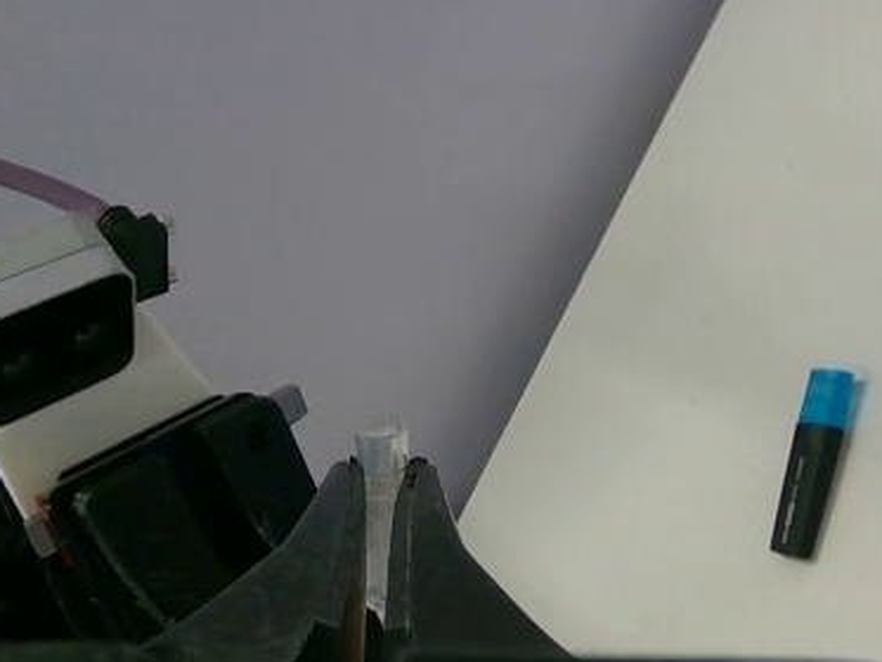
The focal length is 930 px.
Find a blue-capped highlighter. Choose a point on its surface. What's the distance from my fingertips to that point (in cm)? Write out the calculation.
Where the fingertips would meet: pixel (386, 486), depth ≈ 14.9 cm
Blue-capped highlighter: pixel (831, 386), depth ≈ 50.6 cm
Ahead = object depth − fingertip depth = 50.6 − 14.9 = 35.7 cm
Right of the fingertips ≈ 22.9 cm
Down from the fingertips ≈ -0.8 cm
Total distance = √(ahead² + right² + down²) = √(35.7² + 22.9² + (-0.8)²) = 42.4 cm
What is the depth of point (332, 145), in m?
0.703
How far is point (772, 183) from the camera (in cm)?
62.3
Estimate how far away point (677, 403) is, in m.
0.620
